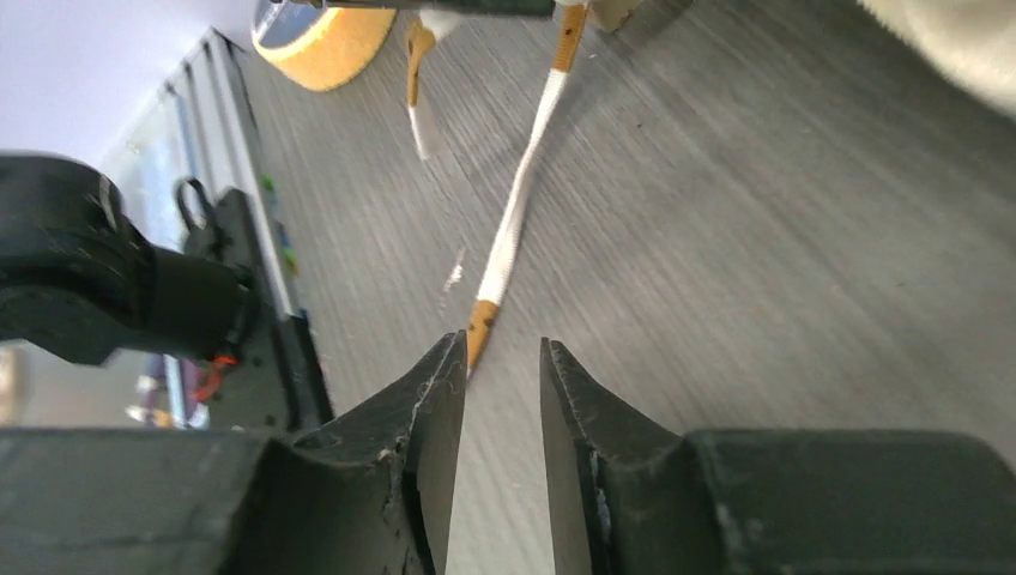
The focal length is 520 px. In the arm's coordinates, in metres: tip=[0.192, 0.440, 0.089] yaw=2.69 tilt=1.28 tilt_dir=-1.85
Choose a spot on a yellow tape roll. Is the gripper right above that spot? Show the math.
Yellow tape roll: at (315, 42)
Going straight down, the gripper lands at: (594, 387)
Error right in the image: about -0.156 m
Error up in the image: about 0.220 m
Image right, in the arm's axes = (cos(yaw), sin(yaw)) = (cos(2.69), sin(2.69)) = (-0.900, 0.436)
Image up, in the arm's axes = (-sin(yaw), cos(yaw)) = (-0.436, -0.900)
Move = error right * image right + error up * image up = -0.156 * (-0.900, 0.436) + 0.220 * (-0.436, -0.900) = (0.044, -0.266) m
Target = tip + move = (0.192, 0.440) + (0.044, -0.266) = (0.236, 0.174) m
Distance to move = sqrt(0.044^2 + (-0.266)^2) = 0.270 m
Lined up (within 0.02 m)? 0.270 >= 0.02, so no
